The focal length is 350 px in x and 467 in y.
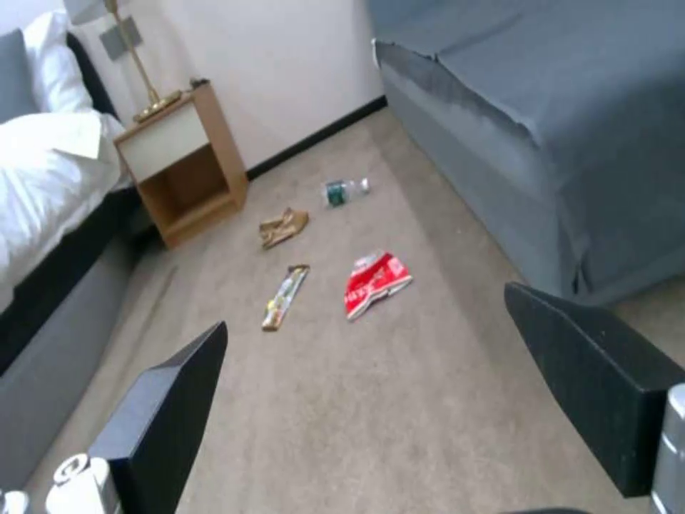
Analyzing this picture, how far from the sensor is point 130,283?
1.552 m

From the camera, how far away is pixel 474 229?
844 mm

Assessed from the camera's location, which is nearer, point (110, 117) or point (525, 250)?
point (525, 250)

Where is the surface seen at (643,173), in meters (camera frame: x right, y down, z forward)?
(0.371, -0.071, 0.425)

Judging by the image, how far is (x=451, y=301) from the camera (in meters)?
0.713

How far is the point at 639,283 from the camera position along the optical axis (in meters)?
0.508

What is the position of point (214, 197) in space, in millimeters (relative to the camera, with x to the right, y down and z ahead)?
(-618, -195, 1696)

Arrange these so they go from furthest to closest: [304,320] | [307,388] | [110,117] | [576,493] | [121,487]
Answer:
[110,117], [304,320], [307,388], [576,493], [121,487]

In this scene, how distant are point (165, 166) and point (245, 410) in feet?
3.638

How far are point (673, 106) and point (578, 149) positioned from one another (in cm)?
11.0

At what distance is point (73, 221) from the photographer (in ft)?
3.876

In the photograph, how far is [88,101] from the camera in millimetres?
1577

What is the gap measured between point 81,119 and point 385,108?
4.304 ft

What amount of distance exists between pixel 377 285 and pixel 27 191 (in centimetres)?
107.0

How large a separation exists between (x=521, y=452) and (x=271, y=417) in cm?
44.7

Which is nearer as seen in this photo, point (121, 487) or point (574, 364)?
point (121, 487)

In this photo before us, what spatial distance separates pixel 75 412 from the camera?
1.001m

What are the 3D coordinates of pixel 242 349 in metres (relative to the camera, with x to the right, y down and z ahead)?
(-0.252, 0.188, 0.890)

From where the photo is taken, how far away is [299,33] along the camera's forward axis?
1.691 meters

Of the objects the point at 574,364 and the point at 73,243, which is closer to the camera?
the point at 574,364

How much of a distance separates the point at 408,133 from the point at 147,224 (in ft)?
4.723

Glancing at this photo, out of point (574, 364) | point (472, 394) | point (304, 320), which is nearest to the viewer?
point (574, 364)

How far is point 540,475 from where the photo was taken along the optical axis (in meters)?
0.447
